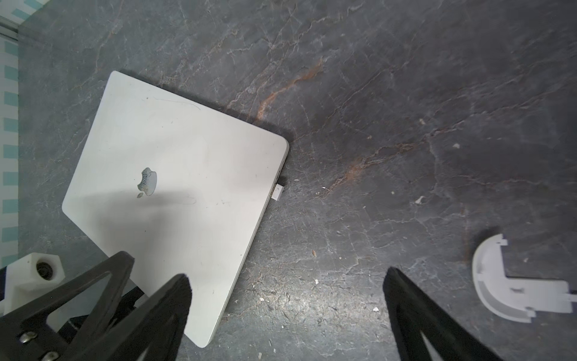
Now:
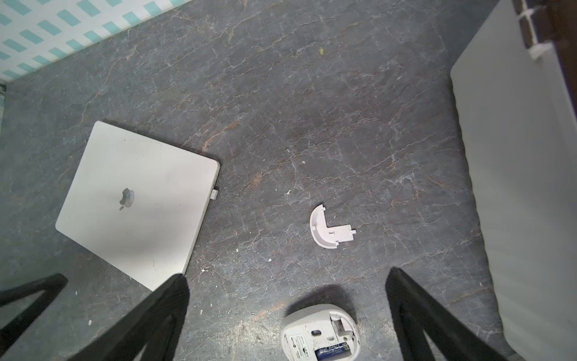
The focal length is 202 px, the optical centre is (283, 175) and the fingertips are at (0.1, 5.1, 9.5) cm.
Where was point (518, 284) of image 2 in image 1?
out of view
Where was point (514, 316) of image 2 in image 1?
out of view
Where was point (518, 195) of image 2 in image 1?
out of view
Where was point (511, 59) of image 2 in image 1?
out of view
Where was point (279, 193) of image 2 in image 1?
[400, 200]
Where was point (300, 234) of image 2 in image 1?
[440, 278]
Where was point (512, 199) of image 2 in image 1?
out of view
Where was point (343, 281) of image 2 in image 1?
out of view
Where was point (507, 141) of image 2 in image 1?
out of view
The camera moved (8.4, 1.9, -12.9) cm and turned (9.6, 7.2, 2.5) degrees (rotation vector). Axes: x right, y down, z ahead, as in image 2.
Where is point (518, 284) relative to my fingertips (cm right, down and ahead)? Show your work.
Match in image 1: out of view, so can't triangulate
Depth ~ 18.1 cm
Right of the camera ~ 21.1 cm
Down from the camera ~ 9.2 cm
From the fingertips = (right, down, depth) - fingertips = (21.1, 9.2, 18.1) - (0.1, 5.1, 9.5) = (21.0, 4.1, 8.6) cm
Is that point where the fingertips would close? no
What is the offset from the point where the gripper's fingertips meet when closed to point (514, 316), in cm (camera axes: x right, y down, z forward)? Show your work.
Match in image 1: out of view, so can't triangulate
Depth ~ 19.5 cm
Right of the camera ~ 22.3 cm
Down from the camera ~ 12.8 cm
From the fingertips = (right, down, depth) - fingertips = (22.3, 12.8, 19.5) - (0.1, 5.1, 9.5) = (22.2, 7.7, 10.0) cm
Is that point where the fingertips would close? no
